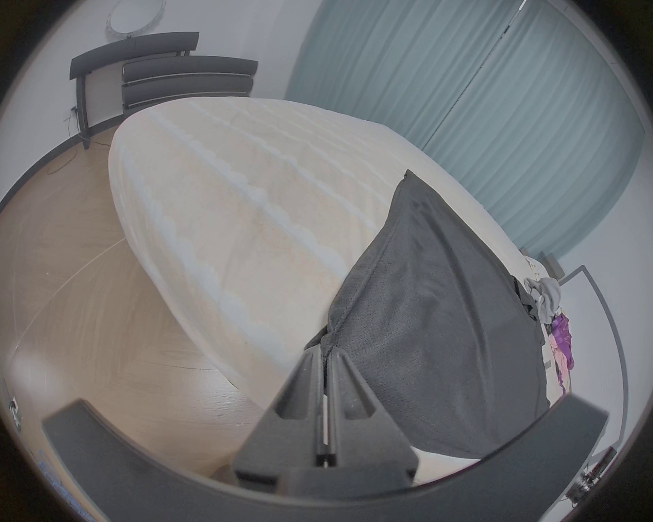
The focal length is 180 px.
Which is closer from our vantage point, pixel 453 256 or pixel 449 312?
pixel 449 312

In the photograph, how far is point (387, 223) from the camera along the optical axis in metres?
0.195

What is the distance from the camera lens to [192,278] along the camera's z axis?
103mm

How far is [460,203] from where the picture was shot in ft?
1.628

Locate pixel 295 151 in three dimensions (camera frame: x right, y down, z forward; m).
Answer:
(-0.043, -0.151, 0.218)

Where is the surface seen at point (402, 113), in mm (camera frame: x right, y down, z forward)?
(643, -1244, 1144)

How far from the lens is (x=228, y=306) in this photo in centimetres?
10.0

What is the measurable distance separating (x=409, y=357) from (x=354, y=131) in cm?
57.6

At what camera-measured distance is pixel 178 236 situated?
10.7cm

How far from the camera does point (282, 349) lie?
9.6 centimetres

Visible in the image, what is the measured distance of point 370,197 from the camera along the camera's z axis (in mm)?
219

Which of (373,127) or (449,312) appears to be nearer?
(449,312)

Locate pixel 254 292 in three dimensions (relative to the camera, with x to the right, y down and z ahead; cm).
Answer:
(-4.5, 2.0, 10.6)

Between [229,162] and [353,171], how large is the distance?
0.574ft

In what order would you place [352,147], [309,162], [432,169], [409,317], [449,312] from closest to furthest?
[409,317]
[449,312]
[309,162]
[352,147]
[432,169]

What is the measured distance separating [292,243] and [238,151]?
14.2 cm

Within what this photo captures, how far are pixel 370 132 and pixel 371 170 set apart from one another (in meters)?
0.438

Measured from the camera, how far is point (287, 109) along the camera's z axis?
0.355 m

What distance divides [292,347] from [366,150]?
412mm

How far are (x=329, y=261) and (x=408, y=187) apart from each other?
0.242 meters

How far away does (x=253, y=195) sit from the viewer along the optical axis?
0.142 metres

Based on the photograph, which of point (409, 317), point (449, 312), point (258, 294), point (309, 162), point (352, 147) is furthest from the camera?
point (352, 147)

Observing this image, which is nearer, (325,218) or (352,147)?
(325,218)
